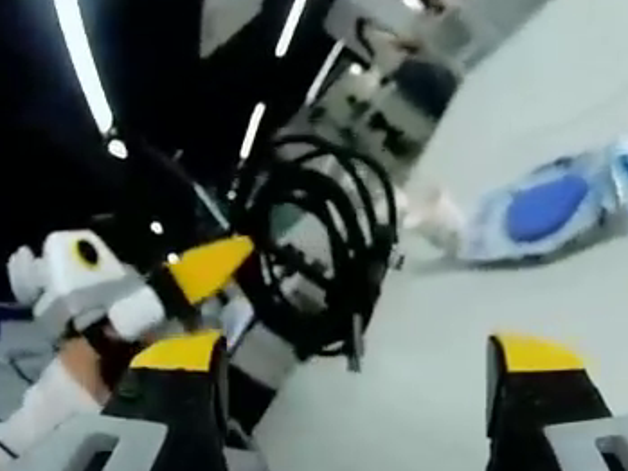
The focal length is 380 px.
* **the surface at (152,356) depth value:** 9.7 centimetres
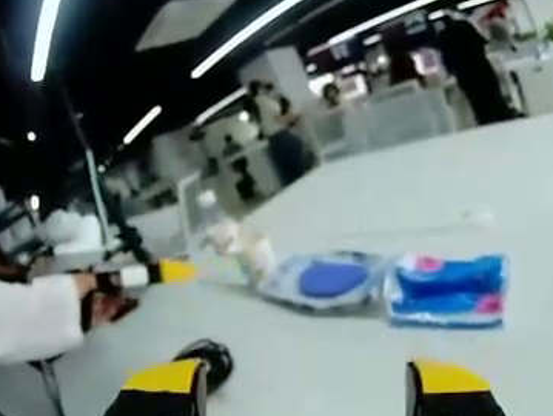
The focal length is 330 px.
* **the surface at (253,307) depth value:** 48.4 centimetres
